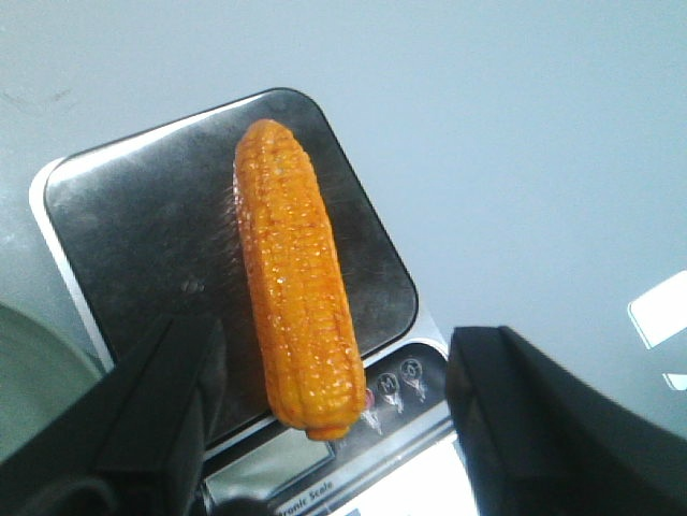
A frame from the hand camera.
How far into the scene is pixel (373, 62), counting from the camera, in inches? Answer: Pixel (373, 62) sits about 13.3 inches away.
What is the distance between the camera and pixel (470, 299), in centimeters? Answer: Somewhere near 30.9 centimeters.
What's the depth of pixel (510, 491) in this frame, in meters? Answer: It's about 0.077 meters away.
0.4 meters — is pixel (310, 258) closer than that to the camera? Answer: yes
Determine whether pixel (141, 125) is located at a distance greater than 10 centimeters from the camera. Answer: yes
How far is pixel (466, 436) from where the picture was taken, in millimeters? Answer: It's about 98 millimeters away.
